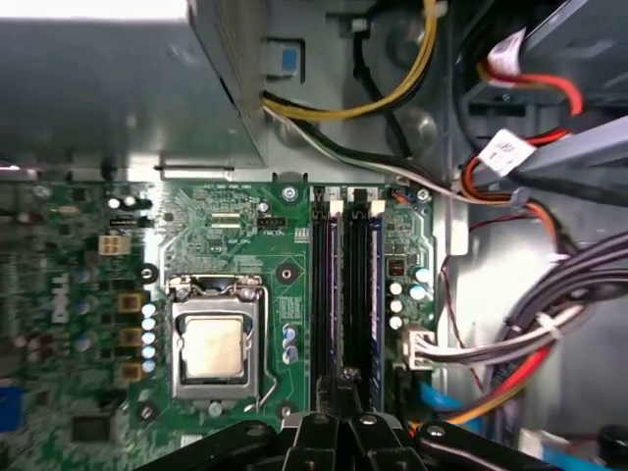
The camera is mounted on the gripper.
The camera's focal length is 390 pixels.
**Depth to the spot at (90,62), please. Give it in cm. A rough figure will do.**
9

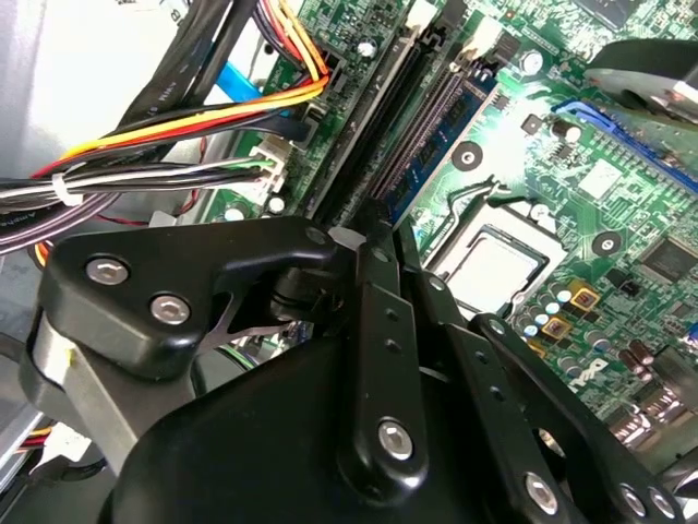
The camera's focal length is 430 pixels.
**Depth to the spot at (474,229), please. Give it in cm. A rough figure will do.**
18

